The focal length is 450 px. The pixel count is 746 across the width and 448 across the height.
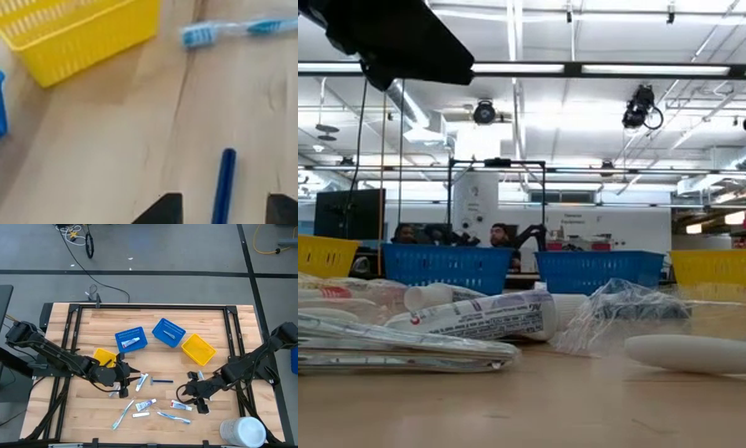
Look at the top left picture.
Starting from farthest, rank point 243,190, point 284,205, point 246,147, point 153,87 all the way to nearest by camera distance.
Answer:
point 153,87, point 246,147, point 243,190, point 284,205

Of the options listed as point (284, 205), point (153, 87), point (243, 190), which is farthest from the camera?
point (153, 87)

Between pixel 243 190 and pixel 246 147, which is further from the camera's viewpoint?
pixel 246 147

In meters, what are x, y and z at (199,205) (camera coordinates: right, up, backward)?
(0.036, -0.066, -0.312)

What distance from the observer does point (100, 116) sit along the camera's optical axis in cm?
38.7

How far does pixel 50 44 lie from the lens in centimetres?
38.5

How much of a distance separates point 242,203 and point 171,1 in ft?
0.886

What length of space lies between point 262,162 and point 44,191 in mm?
165

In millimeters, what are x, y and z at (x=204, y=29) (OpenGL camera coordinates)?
(55, 79, -439)

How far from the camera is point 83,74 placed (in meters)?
0.429

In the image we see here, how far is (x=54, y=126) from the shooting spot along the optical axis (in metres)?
0.385

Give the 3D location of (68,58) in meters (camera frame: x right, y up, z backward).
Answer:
(-0.070, 0.046, -0.406)

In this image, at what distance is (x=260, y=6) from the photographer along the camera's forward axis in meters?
0.479

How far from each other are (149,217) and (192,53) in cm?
35.4

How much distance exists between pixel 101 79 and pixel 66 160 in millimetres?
97

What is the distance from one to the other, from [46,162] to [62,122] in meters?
0.043

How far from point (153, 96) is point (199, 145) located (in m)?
0.071

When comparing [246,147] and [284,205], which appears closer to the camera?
[284,205]

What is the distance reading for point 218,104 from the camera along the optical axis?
14.97 inches

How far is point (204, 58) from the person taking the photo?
0.427 meters

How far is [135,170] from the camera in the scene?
340 millimetres

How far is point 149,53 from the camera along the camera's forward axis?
0.441m
